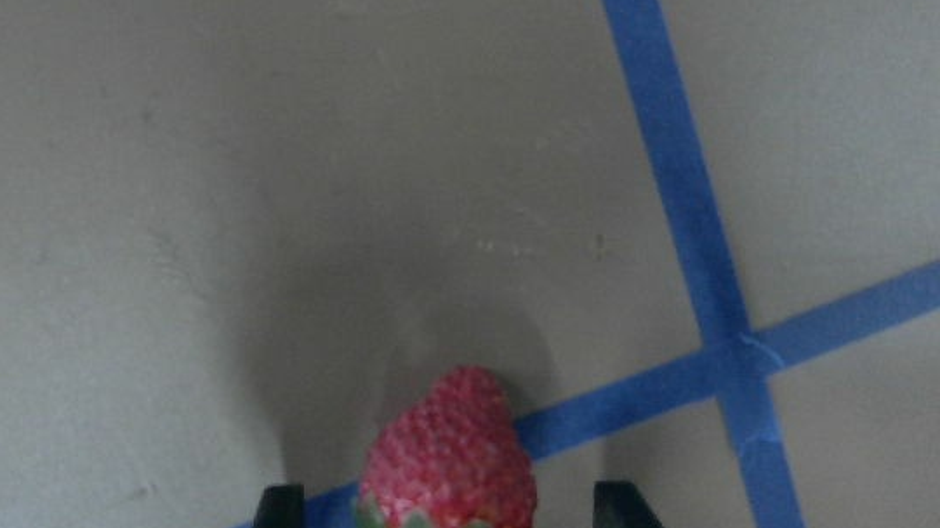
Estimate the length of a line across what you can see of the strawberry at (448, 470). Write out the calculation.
Actual size: about 2.9 cm
Endpoints: (368, 452), (536, 490)
Size in the image = sqrt((536 - 368)^2 + (490 - 452)^2) = 172 px
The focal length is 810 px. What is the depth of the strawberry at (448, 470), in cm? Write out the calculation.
Depth = focal length * actual size / size in the image = 810 * 2.9 / 172 = 13.7 cm
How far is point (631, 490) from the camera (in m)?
0.150
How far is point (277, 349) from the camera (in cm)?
15.0
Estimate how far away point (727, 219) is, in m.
0.153
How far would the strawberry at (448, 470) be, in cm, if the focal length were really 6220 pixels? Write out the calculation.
Depth = focal length * actual size / size in the image = 6220 * 2.9 / 172 = 104.9 cm
